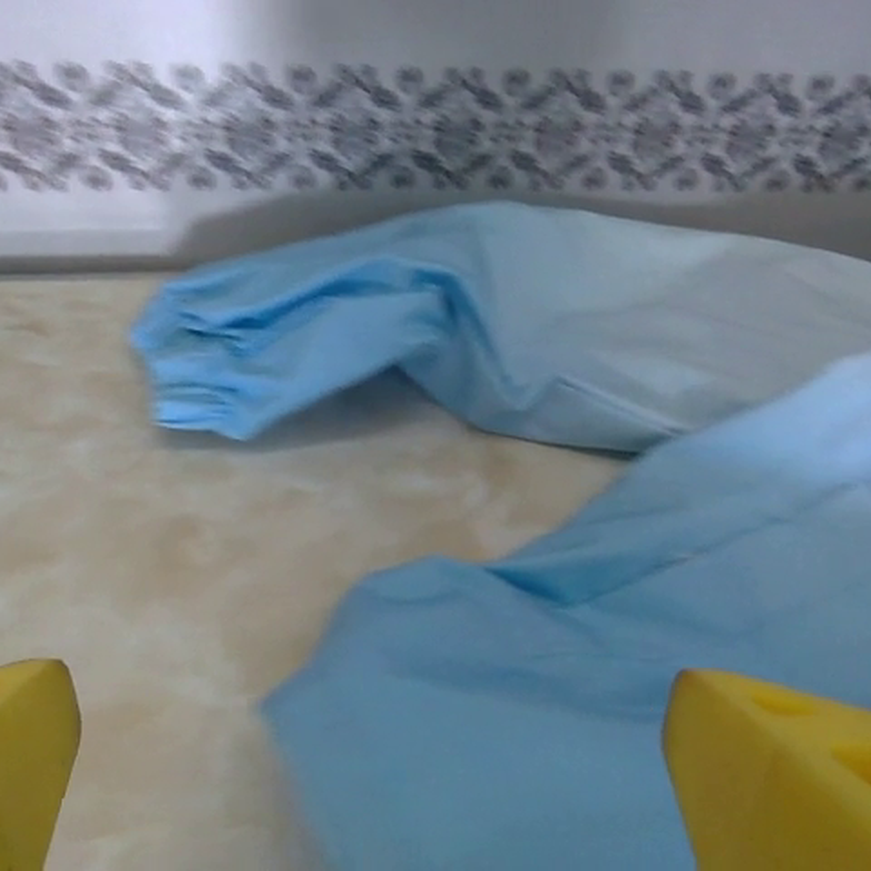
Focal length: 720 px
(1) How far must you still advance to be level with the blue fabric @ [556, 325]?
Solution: Roughly 12 inches ahead of the tips.
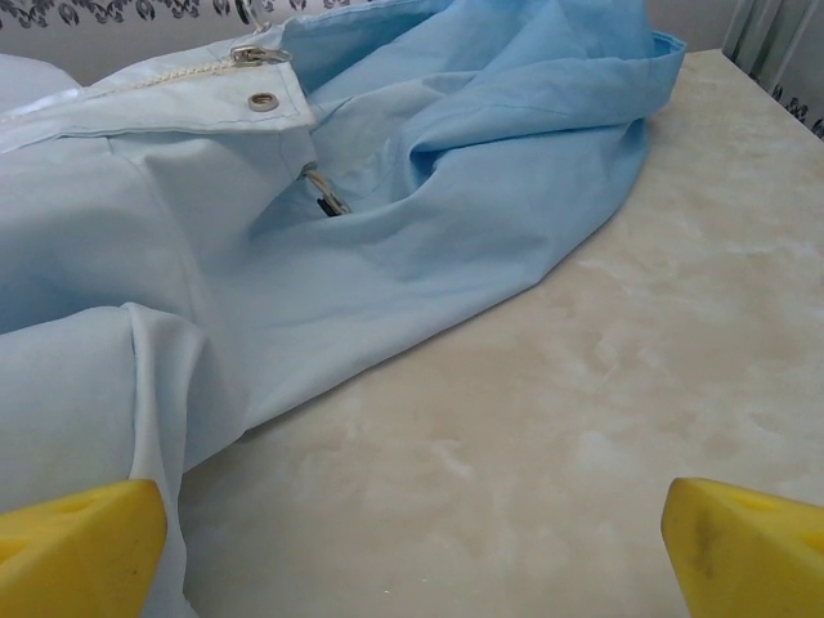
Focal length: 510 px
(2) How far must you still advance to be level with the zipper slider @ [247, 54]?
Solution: Roughly 7 inches ahead of the tips.
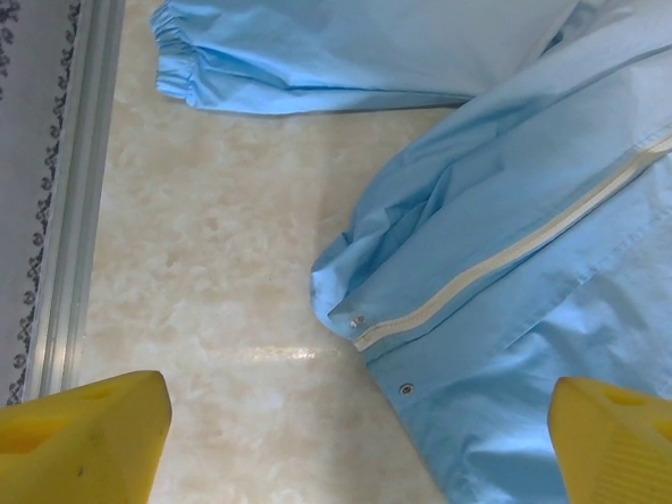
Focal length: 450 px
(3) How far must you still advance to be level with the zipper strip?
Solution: Roughly 11 inches ahead of the tips.
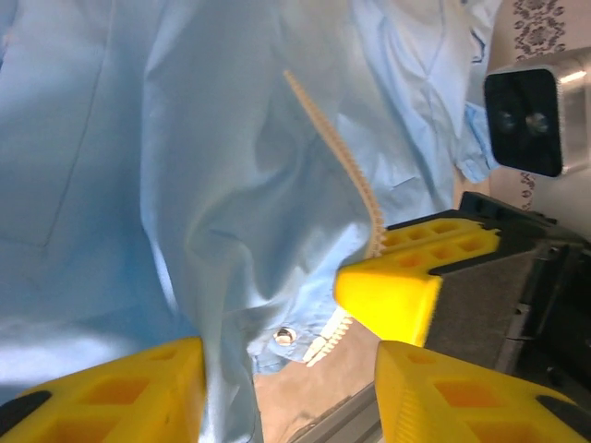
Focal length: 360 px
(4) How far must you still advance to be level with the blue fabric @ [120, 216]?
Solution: Roughly 3 inches ahead of the tips.
